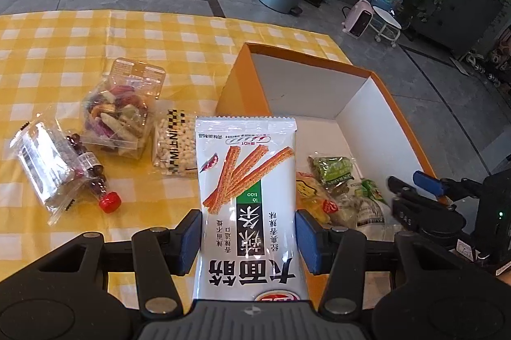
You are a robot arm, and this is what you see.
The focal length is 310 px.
Is the green packet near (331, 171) too wide for the fingers, given they open to 9 cm?
=> No
Which direction on screen, down or up, brings the box near (342, 108) to the green packet?
=> Down
Give the horizontal direction the box near (342, 108) has to move in to be centred in the image.
=> Left
